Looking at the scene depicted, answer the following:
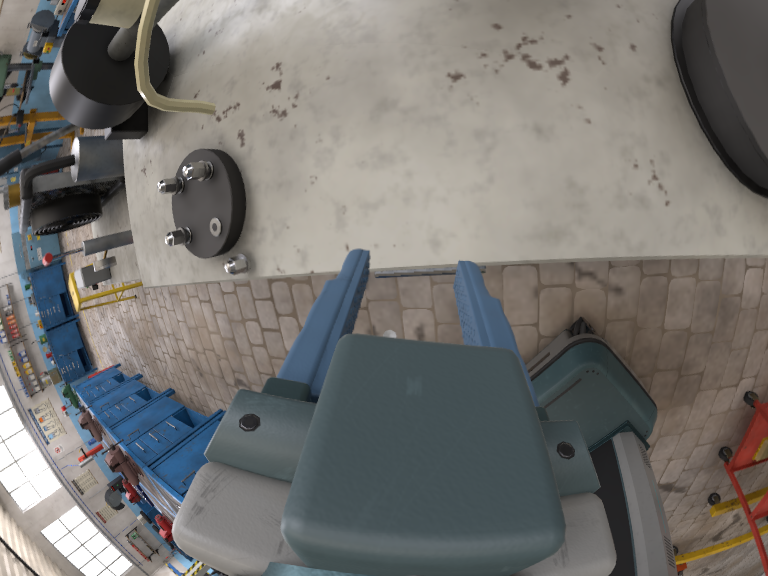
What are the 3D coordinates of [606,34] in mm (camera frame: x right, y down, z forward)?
(195, -222, 158)

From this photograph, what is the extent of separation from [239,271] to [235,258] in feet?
0.056

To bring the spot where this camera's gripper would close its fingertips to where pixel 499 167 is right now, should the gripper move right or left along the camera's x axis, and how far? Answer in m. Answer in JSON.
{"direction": "right", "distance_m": 0.082}

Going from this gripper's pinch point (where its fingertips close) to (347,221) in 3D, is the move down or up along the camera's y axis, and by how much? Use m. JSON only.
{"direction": "up", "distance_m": 0.056}

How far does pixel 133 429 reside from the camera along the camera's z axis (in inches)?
71.20

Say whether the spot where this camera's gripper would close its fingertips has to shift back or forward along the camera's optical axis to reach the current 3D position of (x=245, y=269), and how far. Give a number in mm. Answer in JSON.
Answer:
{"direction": "forward", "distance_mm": 201}

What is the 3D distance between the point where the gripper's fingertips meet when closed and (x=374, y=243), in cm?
14.0

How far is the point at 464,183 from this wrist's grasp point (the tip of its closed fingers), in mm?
129

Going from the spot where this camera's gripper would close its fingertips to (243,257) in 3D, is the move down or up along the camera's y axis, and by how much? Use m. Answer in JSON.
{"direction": "up", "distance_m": 0.028}

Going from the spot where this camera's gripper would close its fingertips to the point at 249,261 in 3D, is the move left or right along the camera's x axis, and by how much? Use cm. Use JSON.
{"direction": "left", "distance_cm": 18.5}

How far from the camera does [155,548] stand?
459.1 cm

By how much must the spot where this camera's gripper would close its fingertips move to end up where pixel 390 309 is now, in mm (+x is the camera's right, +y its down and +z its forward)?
(11, 99, 1120)

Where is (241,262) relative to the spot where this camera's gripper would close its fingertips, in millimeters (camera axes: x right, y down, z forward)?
(-192, -21, 190)

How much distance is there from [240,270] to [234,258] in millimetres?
17

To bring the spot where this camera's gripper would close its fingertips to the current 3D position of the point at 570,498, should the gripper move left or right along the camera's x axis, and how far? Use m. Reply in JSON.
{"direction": "right", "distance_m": 0.020}

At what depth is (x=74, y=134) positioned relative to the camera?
245.5cm

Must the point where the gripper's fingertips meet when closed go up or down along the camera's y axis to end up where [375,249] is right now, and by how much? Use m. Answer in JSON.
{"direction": "up", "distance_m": 0.027}

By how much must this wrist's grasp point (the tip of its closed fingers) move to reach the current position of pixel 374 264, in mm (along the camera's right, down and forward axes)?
(-25, -13, 141)

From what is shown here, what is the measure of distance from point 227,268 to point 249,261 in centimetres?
3.1

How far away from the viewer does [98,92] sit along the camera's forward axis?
9.31 inches
